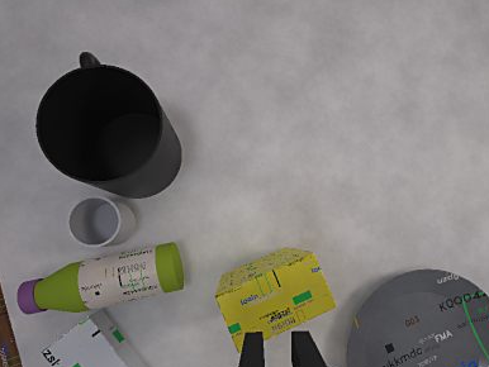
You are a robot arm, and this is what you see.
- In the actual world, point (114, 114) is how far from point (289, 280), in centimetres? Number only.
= 24.6
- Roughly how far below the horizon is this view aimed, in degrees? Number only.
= 80
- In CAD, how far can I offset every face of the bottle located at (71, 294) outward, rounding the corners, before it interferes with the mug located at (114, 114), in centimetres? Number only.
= 5.1
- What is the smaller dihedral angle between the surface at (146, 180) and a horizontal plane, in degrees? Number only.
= 90
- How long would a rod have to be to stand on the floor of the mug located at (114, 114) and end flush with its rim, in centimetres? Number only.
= 9.2
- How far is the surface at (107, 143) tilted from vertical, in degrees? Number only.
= 90
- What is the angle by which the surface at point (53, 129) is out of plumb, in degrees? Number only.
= 0
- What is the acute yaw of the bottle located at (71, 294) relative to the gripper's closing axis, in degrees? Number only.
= 11
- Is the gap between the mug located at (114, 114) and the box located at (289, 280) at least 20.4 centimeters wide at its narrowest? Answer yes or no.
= No.
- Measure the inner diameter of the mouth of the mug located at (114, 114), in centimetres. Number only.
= 8.8
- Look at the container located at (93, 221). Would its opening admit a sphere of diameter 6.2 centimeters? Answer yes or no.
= No.
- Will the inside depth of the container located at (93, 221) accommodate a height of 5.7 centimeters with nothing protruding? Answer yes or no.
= No.
